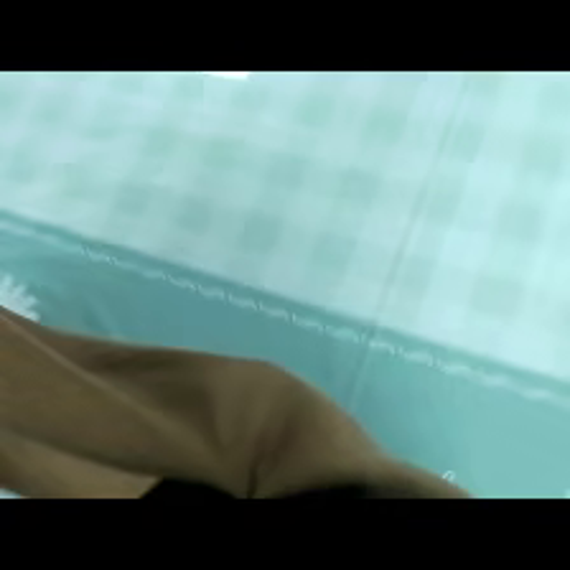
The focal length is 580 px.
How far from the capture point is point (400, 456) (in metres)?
0.516

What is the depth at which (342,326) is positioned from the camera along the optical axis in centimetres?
56.3

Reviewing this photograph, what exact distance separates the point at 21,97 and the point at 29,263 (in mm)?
228

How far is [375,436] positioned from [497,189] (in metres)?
0.269

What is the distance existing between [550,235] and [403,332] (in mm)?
163

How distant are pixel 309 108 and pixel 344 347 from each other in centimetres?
27.5

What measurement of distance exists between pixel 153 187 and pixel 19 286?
0.192 meters

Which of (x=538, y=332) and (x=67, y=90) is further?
(x=67, y=90)

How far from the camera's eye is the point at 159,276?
62.8 cm

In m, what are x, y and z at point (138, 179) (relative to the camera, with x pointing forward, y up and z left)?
(0.669, 0.158, 0.125)

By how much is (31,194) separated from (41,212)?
3.0cm

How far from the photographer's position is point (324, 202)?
23.85 inches

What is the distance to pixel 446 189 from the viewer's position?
581mm

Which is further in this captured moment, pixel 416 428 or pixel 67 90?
pixel 67 90

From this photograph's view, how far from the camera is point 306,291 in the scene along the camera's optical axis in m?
0.583

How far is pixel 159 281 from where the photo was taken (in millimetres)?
627

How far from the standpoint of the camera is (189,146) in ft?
2.197

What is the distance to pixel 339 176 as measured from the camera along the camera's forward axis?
0.610 meters

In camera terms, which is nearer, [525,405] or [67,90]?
[525,405]

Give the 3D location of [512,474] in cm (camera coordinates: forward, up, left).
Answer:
(48.8, -13.2, -22.1)

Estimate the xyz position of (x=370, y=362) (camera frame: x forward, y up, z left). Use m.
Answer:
(0.545, -0.043, -0.115)
